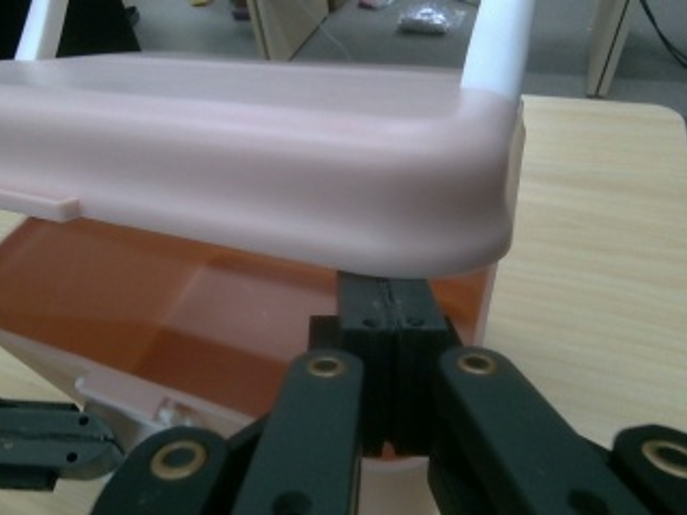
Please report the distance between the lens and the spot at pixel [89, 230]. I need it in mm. 254 millimetres.
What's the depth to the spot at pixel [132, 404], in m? 0.147 metres.
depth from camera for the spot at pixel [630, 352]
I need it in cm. 27.2 centimetres.
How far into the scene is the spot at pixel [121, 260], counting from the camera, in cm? 27.8 centimetres.
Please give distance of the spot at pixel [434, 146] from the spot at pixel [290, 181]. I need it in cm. 2.5 centimetres.
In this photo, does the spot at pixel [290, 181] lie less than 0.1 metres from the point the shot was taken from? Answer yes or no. Yes.
